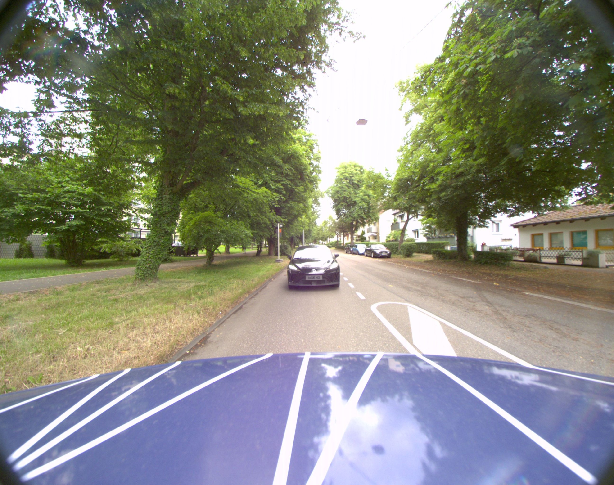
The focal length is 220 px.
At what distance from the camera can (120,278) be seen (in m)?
8.98

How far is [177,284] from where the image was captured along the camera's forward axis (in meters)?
7.77

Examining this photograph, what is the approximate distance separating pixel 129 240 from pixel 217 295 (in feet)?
52.9

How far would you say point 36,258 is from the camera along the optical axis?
1671 centimetres

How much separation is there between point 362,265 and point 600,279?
1035 cm

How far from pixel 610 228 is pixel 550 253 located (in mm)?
3173

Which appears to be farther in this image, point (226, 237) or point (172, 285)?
point (226, 237)

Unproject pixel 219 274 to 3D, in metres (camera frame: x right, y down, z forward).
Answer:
(-4.26, 1.43, 10.41)

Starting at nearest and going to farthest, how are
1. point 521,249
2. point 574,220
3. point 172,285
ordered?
point 172,285 → point 574,220 → point 521,249

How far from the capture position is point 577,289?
281 inches

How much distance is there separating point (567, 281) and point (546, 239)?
392 inches

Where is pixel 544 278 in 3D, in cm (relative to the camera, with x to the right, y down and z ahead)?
(996, 143, 908)

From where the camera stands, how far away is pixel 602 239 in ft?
41.5

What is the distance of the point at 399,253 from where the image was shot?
72.0ft

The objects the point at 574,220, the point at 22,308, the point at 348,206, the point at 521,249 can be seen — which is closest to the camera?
the point at 22,308

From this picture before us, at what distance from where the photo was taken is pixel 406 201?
13.2m

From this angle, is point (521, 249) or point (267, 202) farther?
point (521, 249)

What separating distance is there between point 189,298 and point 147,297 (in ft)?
3.72

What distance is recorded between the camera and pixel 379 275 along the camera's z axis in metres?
10.8

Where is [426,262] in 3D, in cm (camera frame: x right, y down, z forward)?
(883, 133, 1617)

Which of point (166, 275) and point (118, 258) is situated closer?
point (166, 275)

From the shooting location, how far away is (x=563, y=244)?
14.3m

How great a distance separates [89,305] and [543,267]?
768 inches
